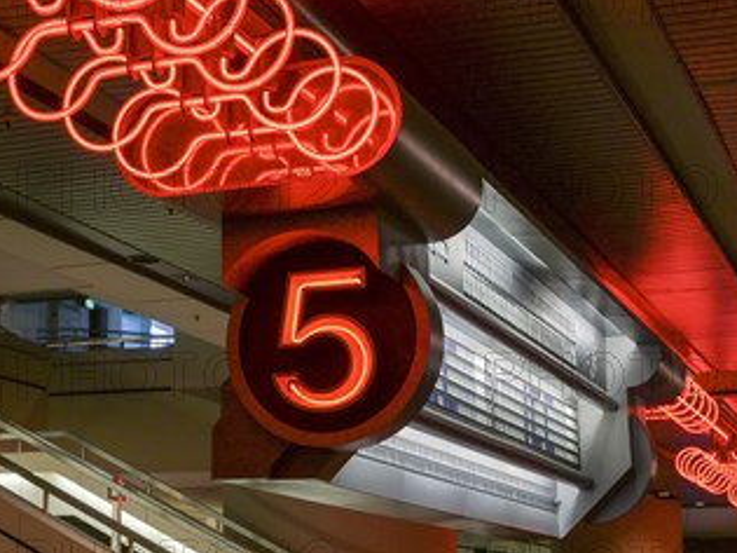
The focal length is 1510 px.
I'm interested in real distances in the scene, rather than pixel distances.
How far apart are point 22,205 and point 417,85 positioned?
3302 mm

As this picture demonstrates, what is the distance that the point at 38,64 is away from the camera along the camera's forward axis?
21.0 ft

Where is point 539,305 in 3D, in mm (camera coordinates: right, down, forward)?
(1129, 193, 10138)

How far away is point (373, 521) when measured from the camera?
17105 mm

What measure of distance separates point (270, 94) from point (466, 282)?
3375 millimetres

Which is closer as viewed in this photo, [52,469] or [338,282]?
[338,282]

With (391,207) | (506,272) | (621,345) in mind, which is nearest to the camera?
(391,207)

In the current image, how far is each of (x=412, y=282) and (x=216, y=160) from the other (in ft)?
3.84

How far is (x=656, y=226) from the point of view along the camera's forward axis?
899 centimetres

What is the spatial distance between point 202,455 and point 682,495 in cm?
706

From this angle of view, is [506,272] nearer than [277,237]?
No

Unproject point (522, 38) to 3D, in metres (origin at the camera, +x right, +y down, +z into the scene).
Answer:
(0.61, -0.95, 6.06)

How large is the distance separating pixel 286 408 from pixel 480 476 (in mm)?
4305

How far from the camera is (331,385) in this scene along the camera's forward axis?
19.9 ft

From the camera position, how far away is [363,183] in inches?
233

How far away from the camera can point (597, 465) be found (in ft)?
38.6

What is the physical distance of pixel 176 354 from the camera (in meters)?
19.5

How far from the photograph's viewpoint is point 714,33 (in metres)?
5.97

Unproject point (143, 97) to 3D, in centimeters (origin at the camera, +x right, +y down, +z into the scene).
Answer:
(-76, -61, 506)

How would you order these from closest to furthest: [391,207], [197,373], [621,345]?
[391,207] < [621,345] < [197,373]

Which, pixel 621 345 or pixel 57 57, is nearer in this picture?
pixel 57 57

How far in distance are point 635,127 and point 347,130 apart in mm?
2259

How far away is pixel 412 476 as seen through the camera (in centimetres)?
875
